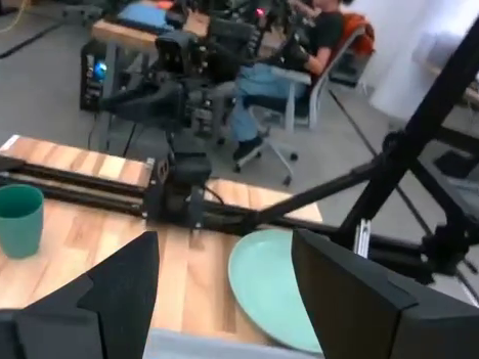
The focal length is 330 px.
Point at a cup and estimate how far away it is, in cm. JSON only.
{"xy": [14, 204], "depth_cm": 52.8}
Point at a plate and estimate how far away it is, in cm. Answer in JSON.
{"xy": [260, 267], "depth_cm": 63.5}
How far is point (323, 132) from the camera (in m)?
3.565
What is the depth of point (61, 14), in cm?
488.9
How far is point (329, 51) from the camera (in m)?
2.142
